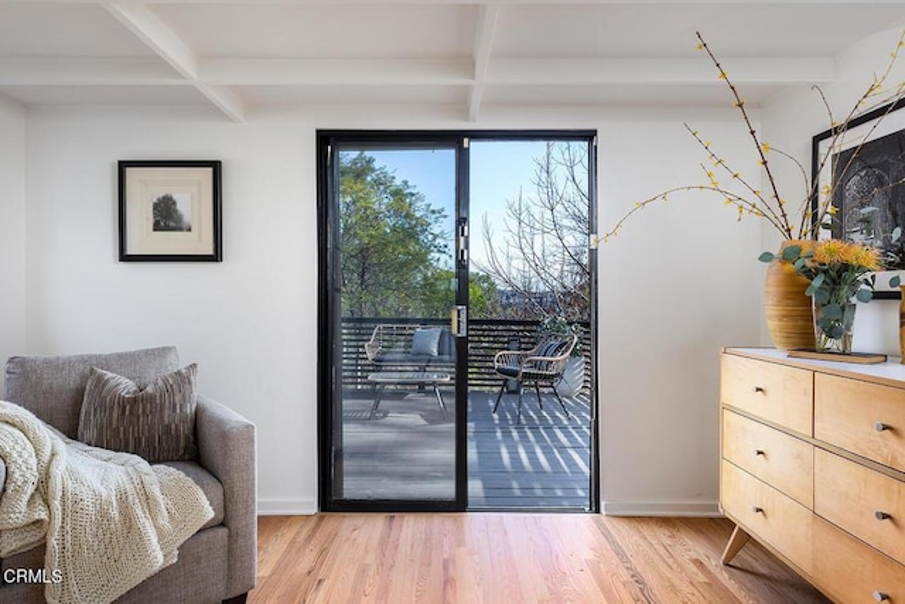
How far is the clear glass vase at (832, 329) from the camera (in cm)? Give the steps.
Edges: (834, 302), (834, 352)
Real size ≈ 18.4 cm
Apparent size = 352 − 302 = 50 px
Focal length ≈ 520 px
Depth = focal length × real size / apparent size = 520 × 18.4 / 50 = 191.4 cm
